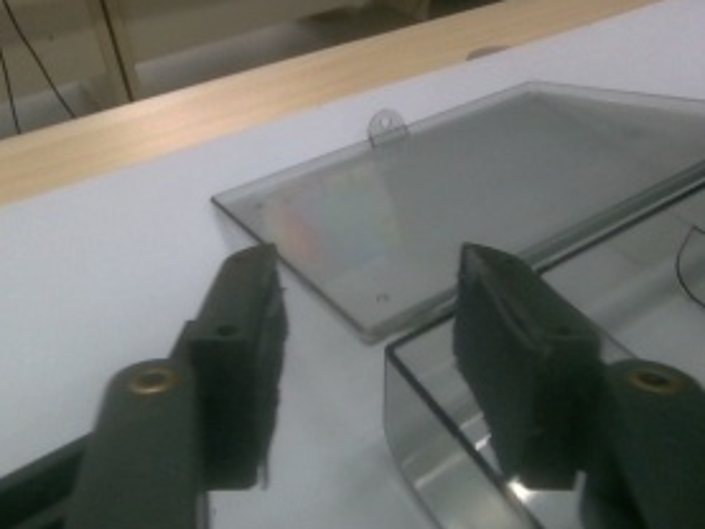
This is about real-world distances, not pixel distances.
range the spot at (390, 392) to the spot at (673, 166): 14.0 centimeters
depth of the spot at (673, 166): 19.9 centimeters
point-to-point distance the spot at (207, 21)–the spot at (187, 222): 128.7 centimeters
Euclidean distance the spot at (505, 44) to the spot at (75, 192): 30.6 centimeters
